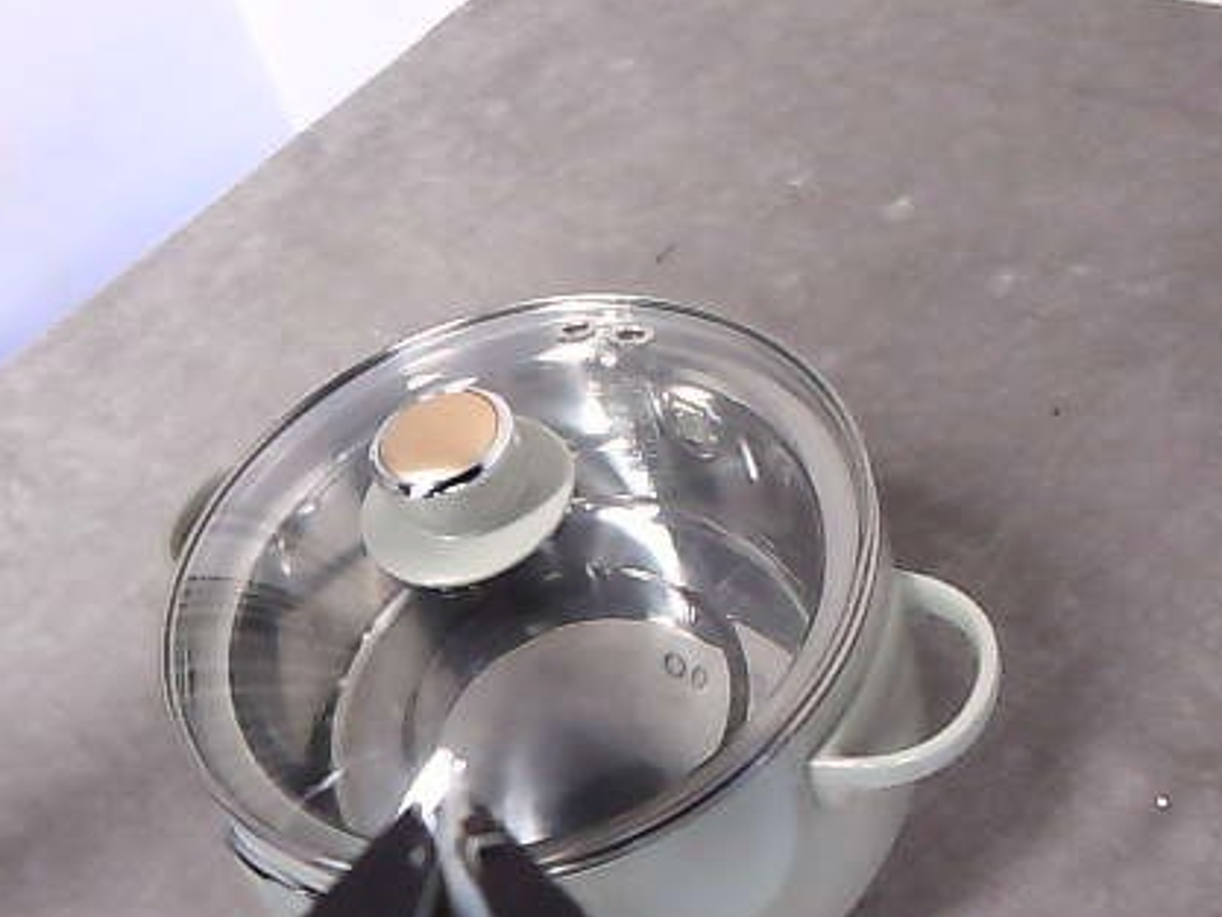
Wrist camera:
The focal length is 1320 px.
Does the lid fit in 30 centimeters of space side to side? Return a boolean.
true
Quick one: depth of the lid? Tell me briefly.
The lid sits 54.3 centimeters from the camera.
